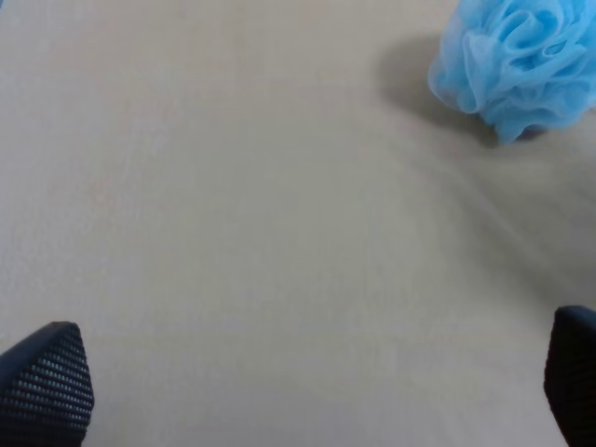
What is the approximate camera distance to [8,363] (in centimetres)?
9.8

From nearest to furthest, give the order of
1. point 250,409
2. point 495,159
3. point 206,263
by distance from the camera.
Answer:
point 250,409 < point 206,263 < point 495,159

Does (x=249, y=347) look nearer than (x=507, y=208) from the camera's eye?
Yes

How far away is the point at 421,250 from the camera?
0.419m

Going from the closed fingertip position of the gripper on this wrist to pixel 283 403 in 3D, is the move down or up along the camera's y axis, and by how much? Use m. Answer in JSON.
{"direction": "down", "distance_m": 0.083}

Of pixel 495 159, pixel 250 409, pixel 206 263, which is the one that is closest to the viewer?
pixel 250 409

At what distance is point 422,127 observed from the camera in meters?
0.488

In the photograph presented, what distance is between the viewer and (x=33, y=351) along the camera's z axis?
4.01 inches

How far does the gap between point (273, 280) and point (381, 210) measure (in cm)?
10.3

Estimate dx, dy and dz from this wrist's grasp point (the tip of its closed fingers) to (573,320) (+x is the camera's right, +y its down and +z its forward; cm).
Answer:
(4.8, -1.0, -1.1)

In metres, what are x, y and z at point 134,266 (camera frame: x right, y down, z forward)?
(-0.118, 0.030, 0.404)

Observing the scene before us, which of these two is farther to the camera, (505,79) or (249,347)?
(505,79)

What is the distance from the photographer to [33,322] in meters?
0.378

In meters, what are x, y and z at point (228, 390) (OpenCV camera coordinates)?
(-0.045, 0.104, 0.357)

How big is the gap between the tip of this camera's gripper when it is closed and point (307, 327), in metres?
0.266

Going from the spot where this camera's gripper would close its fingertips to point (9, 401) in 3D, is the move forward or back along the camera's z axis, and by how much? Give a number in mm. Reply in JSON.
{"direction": "back", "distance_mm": 28}

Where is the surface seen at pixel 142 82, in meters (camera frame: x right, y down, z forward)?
(-0.140, -0.127, 0.509)

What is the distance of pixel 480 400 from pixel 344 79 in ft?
0.984

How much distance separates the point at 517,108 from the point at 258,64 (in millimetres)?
230

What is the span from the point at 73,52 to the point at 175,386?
13.27 inches

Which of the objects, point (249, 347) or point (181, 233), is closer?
point (249, 347)

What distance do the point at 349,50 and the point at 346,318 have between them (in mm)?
276

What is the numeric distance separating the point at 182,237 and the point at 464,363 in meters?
0.216

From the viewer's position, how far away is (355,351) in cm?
37.4

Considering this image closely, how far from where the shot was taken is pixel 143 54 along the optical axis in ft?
1.737

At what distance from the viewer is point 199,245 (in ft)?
1.365

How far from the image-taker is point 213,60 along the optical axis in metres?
0.527
